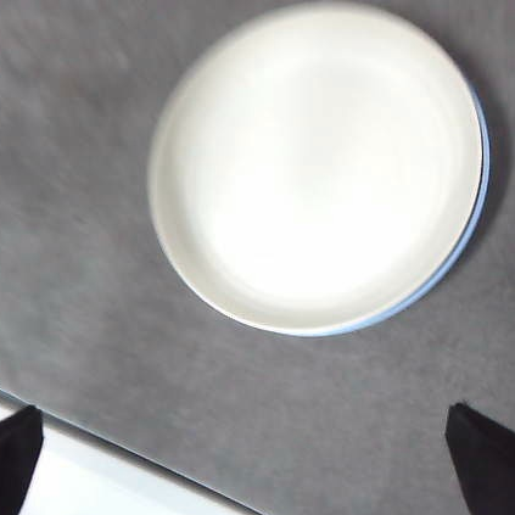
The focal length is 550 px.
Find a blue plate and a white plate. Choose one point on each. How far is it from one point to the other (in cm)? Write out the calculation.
Blue plate: at (486, 156), depth ≈ 30.4 cm
White plate: at (314, 164), depth ≈ 35.5 cm
Difference in the image plane ≈ 8.8 cm
Depth difference = 35.5 − 30.4 = 5.1 cm
Total distance = √(difference in the image plane² + depth difference²) = √(8.8² + 5.1²) = 10.2 cm
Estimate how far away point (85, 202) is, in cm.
43.7
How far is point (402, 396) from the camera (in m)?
0.33
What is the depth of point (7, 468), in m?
0.11
